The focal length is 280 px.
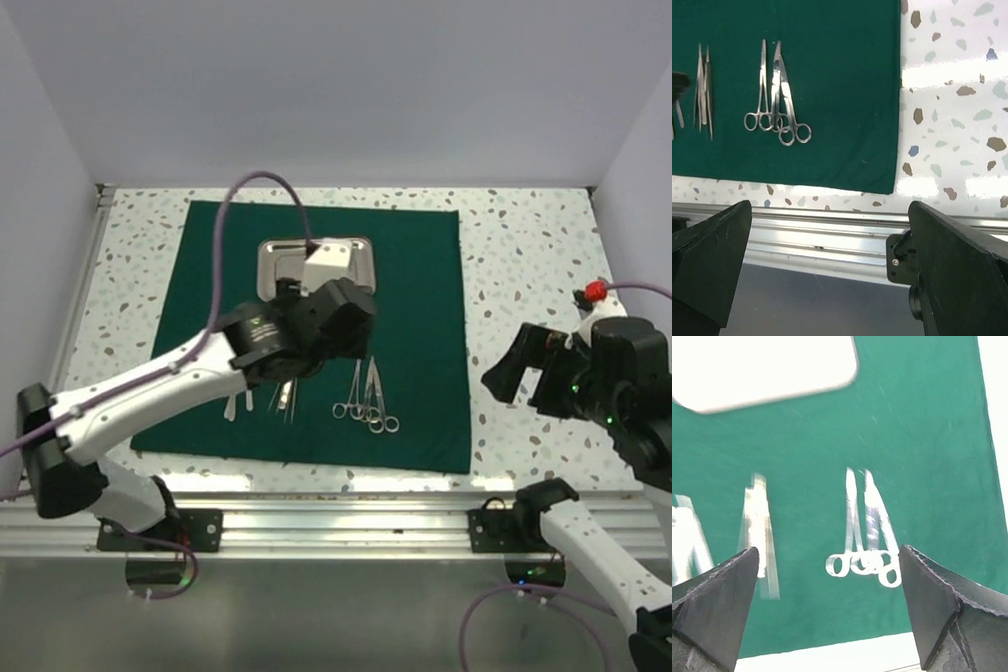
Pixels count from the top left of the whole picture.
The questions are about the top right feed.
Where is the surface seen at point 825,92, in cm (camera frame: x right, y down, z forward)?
(-2.2, -10.8, 39.6)

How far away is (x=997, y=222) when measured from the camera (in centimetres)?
34.4

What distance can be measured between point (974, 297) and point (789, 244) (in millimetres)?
408

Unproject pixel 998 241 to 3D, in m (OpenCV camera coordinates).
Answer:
(0.052, 0.024, 0.090)

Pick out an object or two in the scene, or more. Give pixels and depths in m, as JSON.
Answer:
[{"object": "cloth", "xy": [841, 70], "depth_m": 0.383}, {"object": "clamps", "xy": [776, 98], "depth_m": 0.423}, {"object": "rail", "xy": [813, 232], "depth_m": 0.441}]

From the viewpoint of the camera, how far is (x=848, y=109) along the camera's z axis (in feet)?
1.27

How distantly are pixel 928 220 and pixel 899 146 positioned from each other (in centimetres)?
26.2

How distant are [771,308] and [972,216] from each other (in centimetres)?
38.0

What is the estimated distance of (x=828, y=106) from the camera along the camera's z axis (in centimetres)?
39.7

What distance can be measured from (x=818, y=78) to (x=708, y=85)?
210 mm

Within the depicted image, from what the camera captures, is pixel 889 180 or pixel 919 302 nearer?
pixel 919 302

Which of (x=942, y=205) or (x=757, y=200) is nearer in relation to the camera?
(x=942, y=205)

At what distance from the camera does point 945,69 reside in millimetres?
342

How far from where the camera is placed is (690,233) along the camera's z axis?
0.09 meters

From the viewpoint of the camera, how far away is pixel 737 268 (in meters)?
0.12

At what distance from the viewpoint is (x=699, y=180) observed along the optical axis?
0.51 meters

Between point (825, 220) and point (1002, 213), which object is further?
point (825, 220)

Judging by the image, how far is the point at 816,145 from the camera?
413 millimetres
